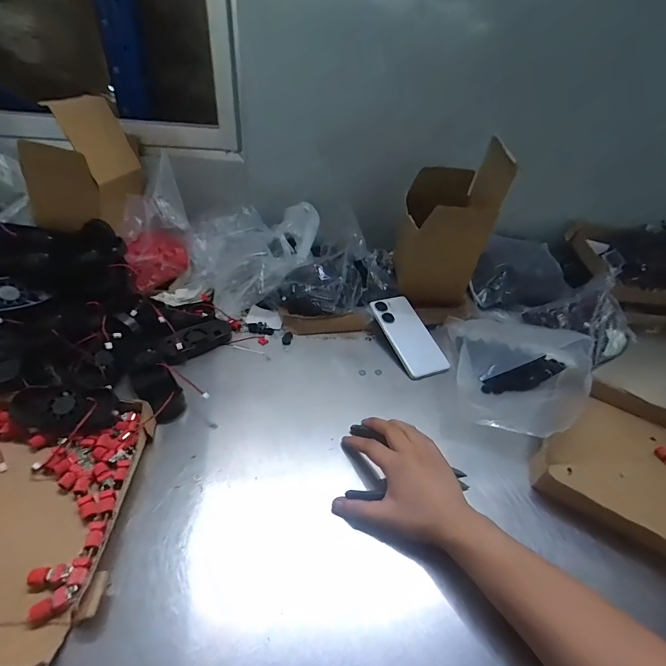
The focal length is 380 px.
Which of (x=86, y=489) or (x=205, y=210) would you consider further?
(x=205, y=210)

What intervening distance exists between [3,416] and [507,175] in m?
0.739

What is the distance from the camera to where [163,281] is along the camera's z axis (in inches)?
26.72

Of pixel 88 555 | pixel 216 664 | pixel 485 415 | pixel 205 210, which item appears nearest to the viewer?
pixel 216 664

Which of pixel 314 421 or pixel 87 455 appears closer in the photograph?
pixel 87 455

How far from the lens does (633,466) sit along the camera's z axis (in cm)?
50.1

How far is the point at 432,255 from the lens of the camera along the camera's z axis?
0.645m

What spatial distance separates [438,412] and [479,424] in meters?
0.055

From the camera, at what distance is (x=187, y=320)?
64.0cm

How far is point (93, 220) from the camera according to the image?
2.115ft

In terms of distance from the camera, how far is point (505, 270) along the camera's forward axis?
2.509 feet

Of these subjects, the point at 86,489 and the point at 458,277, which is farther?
the point at 458,277

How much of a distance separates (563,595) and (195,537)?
349mm

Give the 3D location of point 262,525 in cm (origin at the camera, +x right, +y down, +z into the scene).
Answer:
(-7.6, 20.5, 40.8)

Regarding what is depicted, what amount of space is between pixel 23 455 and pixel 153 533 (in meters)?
0.186

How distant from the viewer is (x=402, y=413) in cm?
53.7

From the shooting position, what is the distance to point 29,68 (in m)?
1.013

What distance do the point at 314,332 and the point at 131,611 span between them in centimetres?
43.8

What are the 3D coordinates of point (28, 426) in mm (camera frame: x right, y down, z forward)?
(-363, 111, 455)

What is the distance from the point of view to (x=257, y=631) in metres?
0.337

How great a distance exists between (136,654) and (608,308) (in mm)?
752

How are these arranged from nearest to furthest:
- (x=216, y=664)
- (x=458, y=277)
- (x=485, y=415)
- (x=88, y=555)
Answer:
(x=216, y=664)
(x=88, y=555)
(x=485, y=415)
(x=458, y=277)

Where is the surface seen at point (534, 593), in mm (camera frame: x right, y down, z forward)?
(180, 233, 342)
